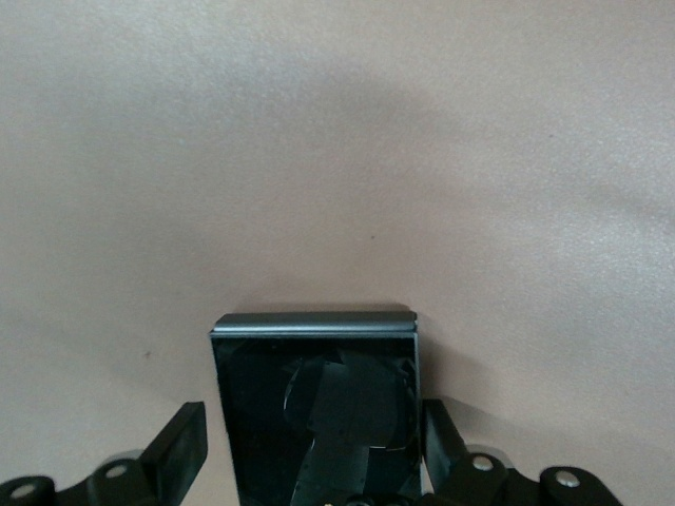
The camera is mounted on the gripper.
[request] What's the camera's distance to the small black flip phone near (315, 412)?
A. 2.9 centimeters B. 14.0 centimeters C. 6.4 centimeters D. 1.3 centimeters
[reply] B. 14.0 centimeters
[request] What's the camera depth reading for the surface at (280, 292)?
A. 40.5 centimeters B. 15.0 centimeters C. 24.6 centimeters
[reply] B. 15.0 centimeters
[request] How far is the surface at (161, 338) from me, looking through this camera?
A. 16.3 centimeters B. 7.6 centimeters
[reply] A. 16.3 centimeters
